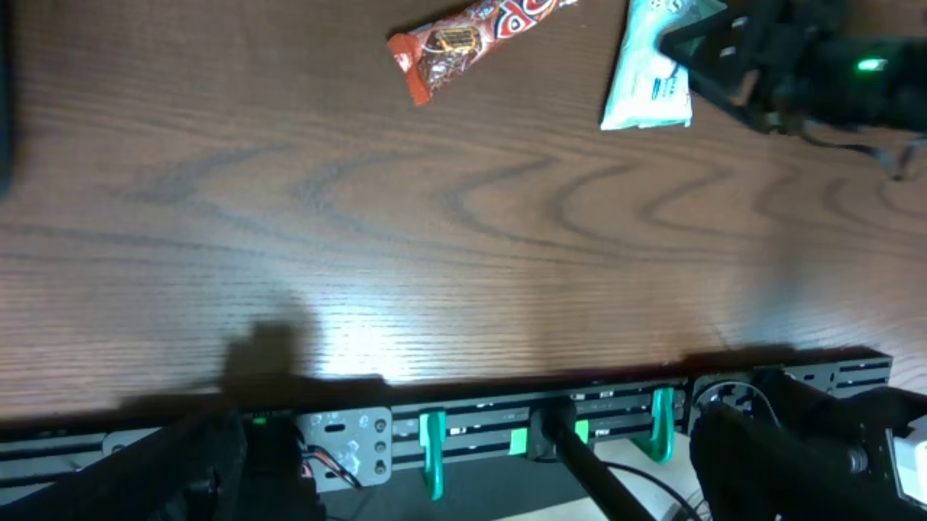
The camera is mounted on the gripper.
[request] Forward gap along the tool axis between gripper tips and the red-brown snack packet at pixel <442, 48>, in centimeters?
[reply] Approximately 31.1 centimeters
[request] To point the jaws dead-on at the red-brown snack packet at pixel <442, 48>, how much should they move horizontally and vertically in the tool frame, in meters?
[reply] Left: 0.018 meters, then up: 0.061 meters
